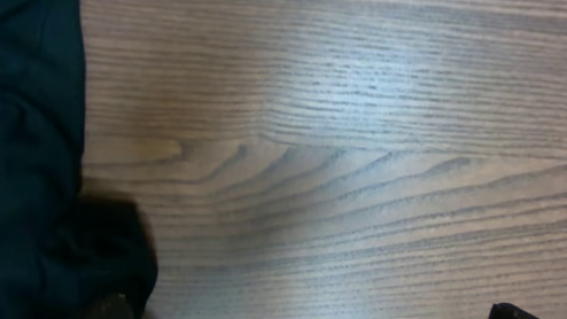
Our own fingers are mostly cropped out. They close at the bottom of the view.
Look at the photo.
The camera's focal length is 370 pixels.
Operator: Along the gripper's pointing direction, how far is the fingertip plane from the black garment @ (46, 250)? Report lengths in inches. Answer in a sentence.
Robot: Ignoring sideways offset, the black garment @ (46, 250) is ahead of the fingertips along the tool axis by 3.7 inches.
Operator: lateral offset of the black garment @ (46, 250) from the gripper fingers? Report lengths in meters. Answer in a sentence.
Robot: Compared with the fingertips, the black garment @ (46, 250) sits off to the side by 0.144 meters left.
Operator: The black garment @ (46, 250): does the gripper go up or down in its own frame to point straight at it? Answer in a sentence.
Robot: In the end effector's frame, pointing straight at the black garment @ (46, 250) requires the gripper to move down.
